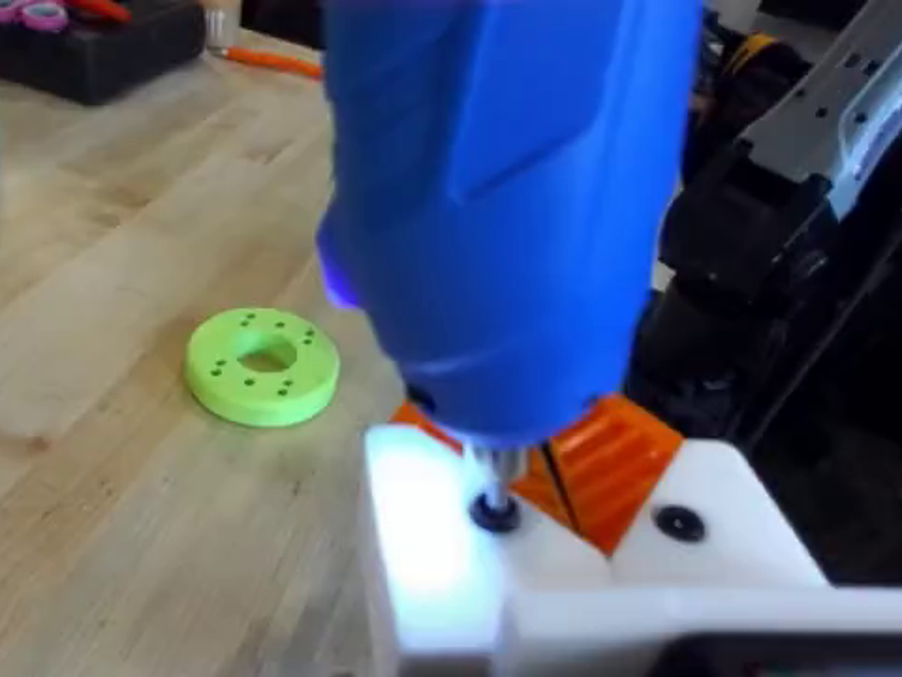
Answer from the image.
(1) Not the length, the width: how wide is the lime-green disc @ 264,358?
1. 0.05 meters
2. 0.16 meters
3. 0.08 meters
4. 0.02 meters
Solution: 3
